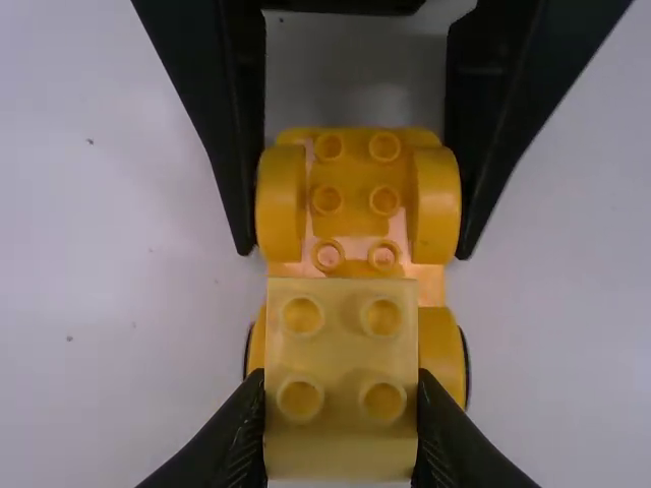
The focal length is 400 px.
<question>From this vantage point, how far off is point (328, 166) (centimeters)? Format: JSON</question>
<answer>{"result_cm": 11.1}</answer>
<question>farther from camera: the pale yellow four-stud block near (343, 341) or point (112, 325)? Format: JSON</question>
<answer>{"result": "point (112, 325)"}</answer>
<question>Tell me: point (589, 16) or point (627, 293), which is nearer the camera? Format: JSON</question>
<answer>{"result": "point (589, 16)"}</answer>
<question>Estimate depth: point (219, 276). Give it in centimeters. Format: JSON</question>
<answer>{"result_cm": 13.6}</answer>
